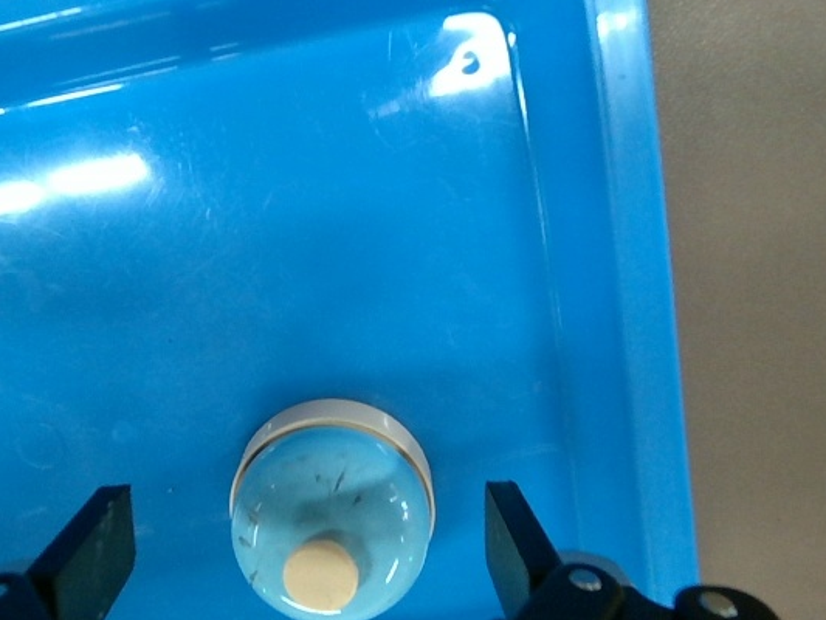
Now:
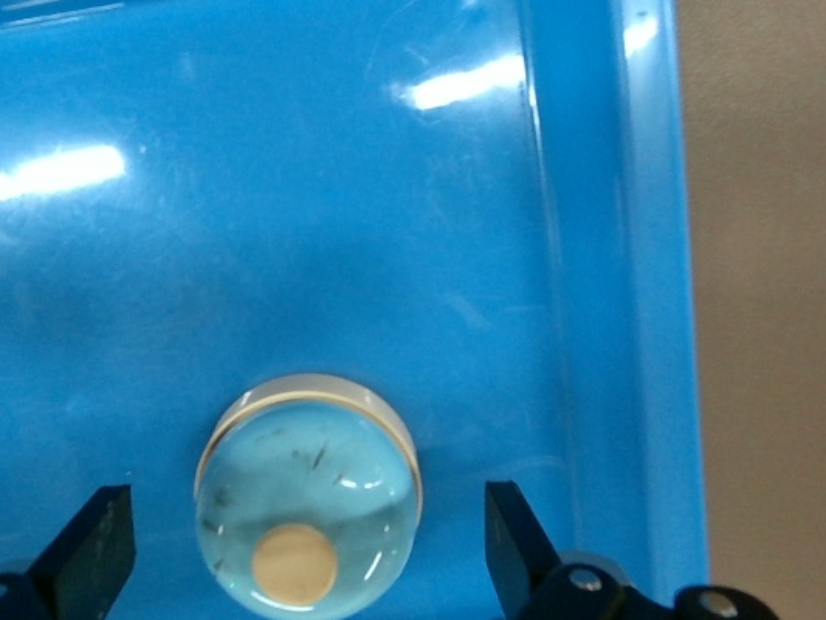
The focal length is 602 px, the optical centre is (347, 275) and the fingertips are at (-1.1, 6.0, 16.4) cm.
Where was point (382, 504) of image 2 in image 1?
[396, 518]
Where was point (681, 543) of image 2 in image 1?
[672, 539]
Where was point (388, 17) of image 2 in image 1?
[395, 63]
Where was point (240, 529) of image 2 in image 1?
[271, 543]
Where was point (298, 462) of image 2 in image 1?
[320, 485]
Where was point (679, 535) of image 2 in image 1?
[670, 531]
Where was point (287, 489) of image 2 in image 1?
[312, 508]
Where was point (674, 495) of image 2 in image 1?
[664, 487]
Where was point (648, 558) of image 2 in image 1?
[643, 556]
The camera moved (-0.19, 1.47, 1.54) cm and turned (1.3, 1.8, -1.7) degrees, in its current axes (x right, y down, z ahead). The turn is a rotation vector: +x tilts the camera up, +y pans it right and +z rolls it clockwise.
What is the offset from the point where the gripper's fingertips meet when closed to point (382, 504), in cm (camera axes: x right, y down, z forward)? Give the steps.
In image 1: (396, 518)
Lens distortion: small
Corrected for the turn = (396, 518) rotated by (-1.3, -1.8, 1.7) degrees = (370, 535)
Disparity in y = 535 - 504 = 31 px
Pixels from centre = 535 - 275 = 260 px
Depth = (focal length * move down - pixels from centre * move ahead) / disparity = (602 * 1.47 - 260 * 1.54) / 31 = (884.94 - 400.4) / 31 = 484.54 / 31 = 15.6 cm
Right of the camera = (x - centre x) * depth / focal length = (382 - 347) * 15.6 / 602 = 0.9 cm
Down from the camera = (y - centre y) * depth / focal length = (504 - 275) * 15.6 / 602 = 5.9 cm
Offset = (right, down, depth) - fingertips = (0.9, 5.9, 15.6) - (-1.1, 6.0, 16.4) = (2.0, -0.1, -0.8) cm
Between the fingers? yes
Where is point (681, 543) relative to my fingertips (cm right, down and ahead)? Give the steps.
In image 1: (672, 539)
Lens distortion: small
Corrected for the turn = (672, 539) rotated by (-1.3, -1.8, 1.7) degrees = (643, 560)
Disparity in x = 643 - 681 = -38 px
Pixels from centre = 643 - 347 = 296 px
Depth = (focal length * move right - pixels from centre * move ahead) / disparity = (602 * (-0.19) - 296 * 1.54) / (-38) = (-114.38 - 455.84) / (-38) = -570.22 / (-38) = 15.0 cm
Right of the camera = (x - centre x) * depth / focal length = (681 - 347) * 15.0 / 602 = 8.3 cm
Down from the camera = (y - centre y) * depth / focal length = (543 - 275) * 15.0 / 602 = 6.7 cm
Offset = (right, down, depth) - fingertips = (8.3, 6.7, 15.0) - (-1.1, 6.0, 16.4) = (9.4, 0.7, -1.4) cm
Between the fingers? no
